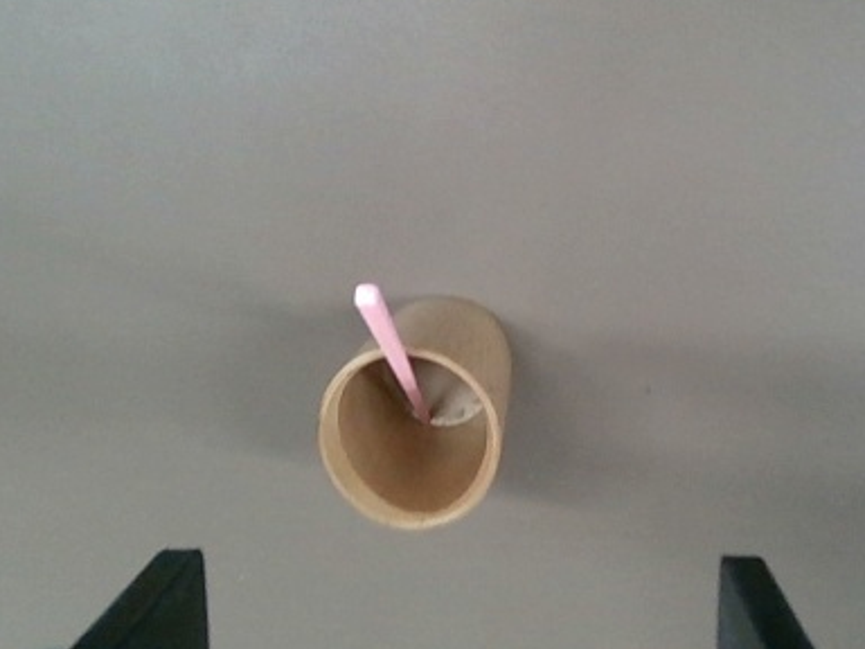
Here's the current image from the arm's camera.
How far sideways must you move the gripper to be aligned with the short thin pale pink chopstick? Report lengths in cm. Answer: left: 4.1 cm
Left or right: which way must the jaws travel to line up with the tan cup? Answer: left
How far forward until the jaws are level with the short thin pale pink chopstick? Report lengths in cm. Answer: ~13.6 cm
